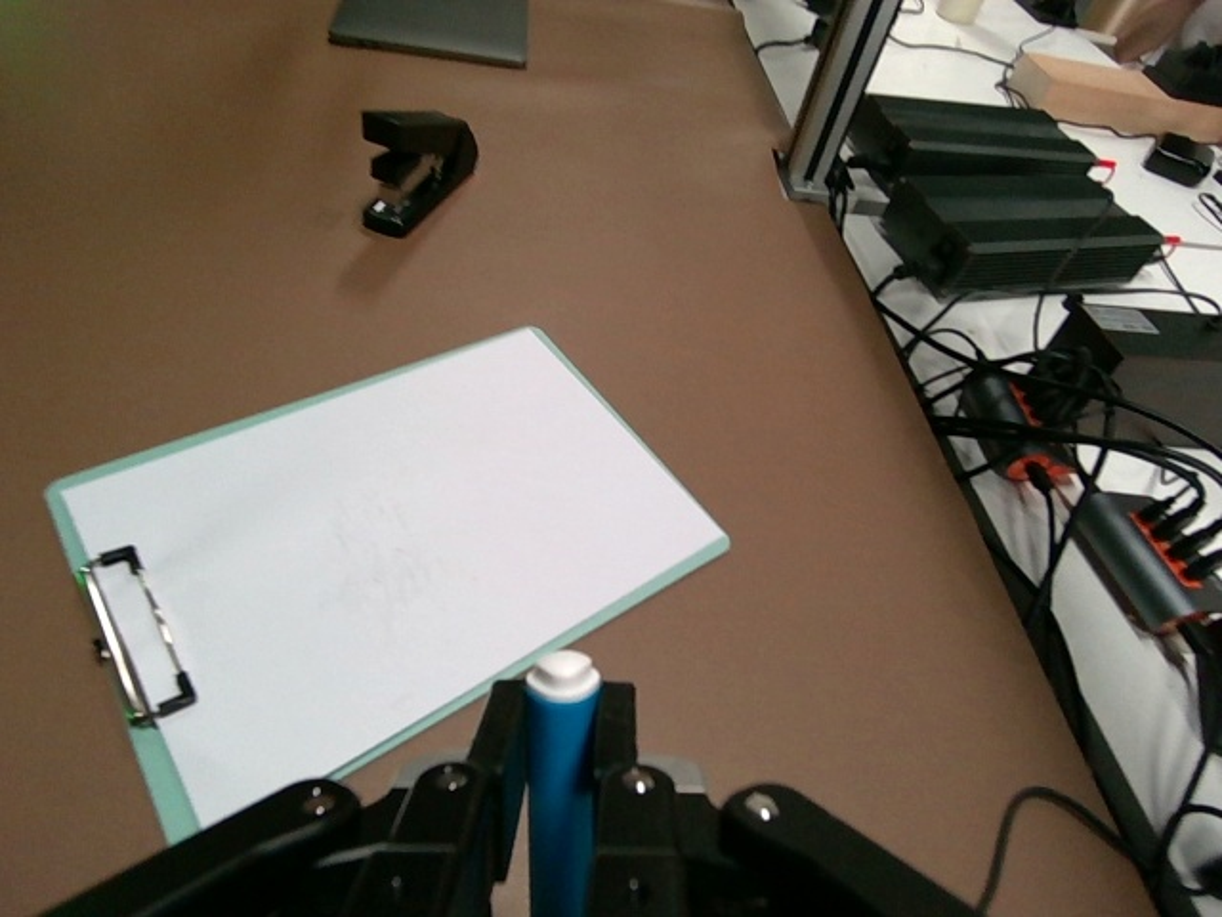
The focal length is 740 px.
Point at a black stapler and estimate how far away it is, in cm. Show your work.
Position in the image: (430, 153)
Opposite edges: (420, 111), (420, 220)
Size in pixels = 220 - 111 = 109 px
True size ~ 8.3 cm
Depth = focal length * true size / size in pixels = 740 * 8.3 / 109 = 56.3 cm
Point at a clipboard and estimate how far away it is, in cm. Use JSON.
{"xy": [312, 574], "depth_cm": 38.0}
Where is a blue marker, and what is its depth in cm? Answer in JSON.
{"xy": [562, 686], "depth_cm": 14.5}
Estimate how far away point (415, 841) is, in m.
0.10
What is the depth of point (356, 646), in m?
0.36
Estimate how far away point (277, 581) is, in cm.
37.4
